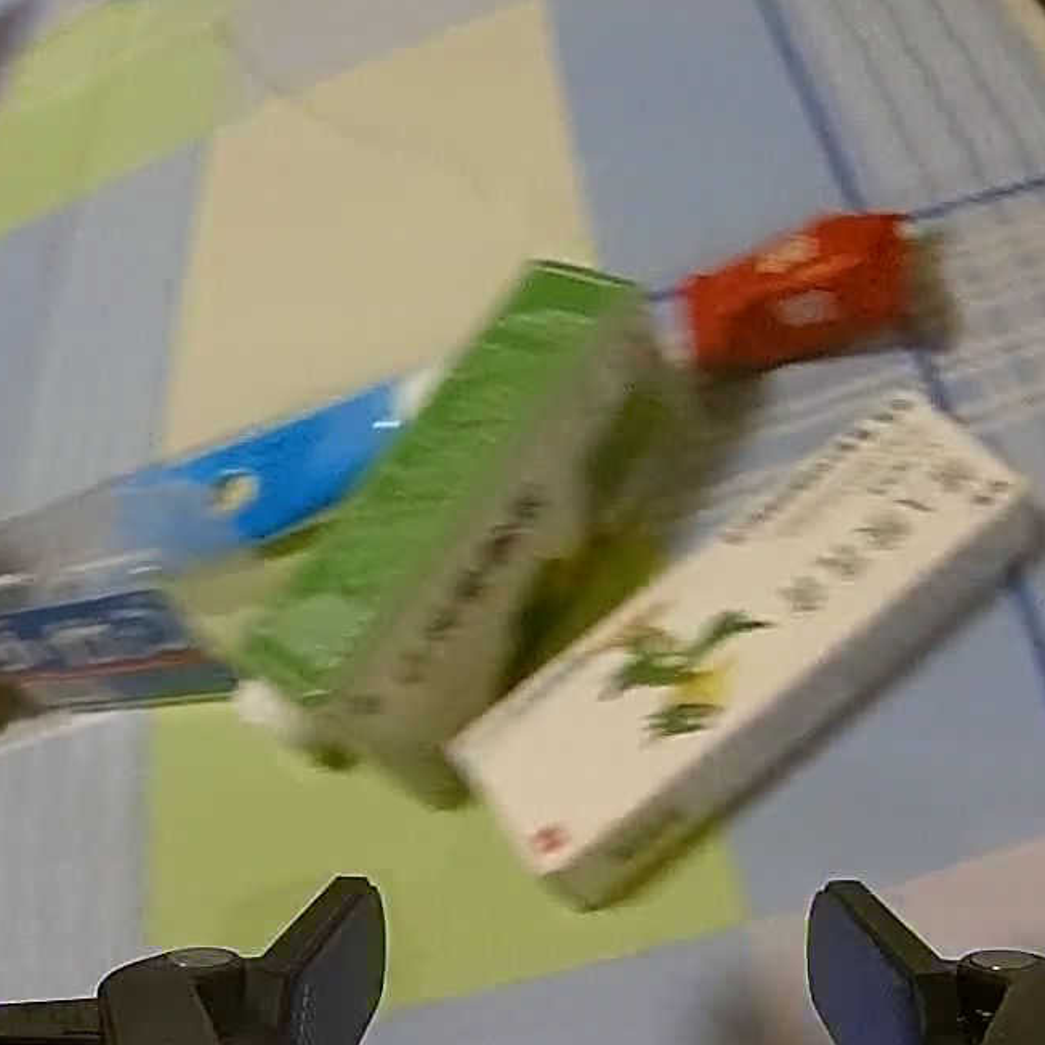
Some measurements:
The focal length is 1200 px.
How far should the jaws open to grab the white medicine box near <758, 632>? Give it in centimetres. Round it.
5 centimetres
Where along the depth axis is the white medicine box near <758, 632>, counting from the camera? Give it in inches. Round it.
9 inches
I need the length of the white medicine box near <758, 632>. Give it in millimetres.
128 millimetres
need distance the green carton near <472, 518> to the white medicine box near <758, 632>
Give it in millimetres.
62 millimetres
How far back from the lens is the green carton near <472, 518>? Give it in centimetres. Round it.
24 centimetres
